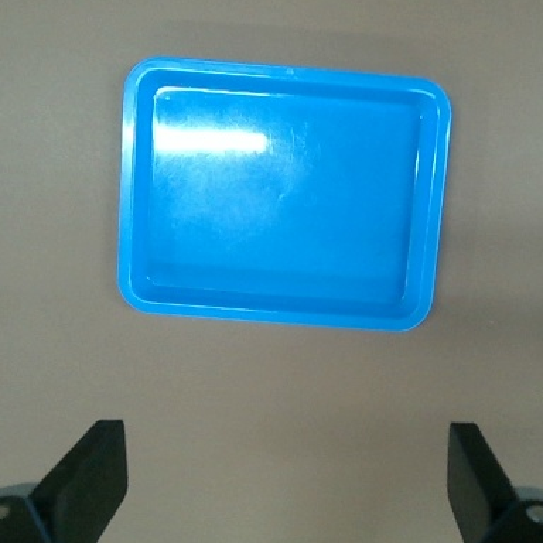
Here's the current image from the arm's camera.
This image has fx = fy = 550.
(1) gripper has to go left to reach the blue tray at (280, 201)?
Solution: Yes
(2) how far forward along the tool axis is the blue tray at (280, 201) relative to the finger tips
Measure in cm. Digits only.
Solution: 43.7
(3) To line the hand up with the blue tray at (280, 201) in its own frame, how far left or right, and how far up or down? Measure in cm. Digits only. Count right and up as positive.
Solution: -3.4, 7.3
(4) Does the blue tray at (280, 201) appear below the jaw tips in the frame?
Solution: No
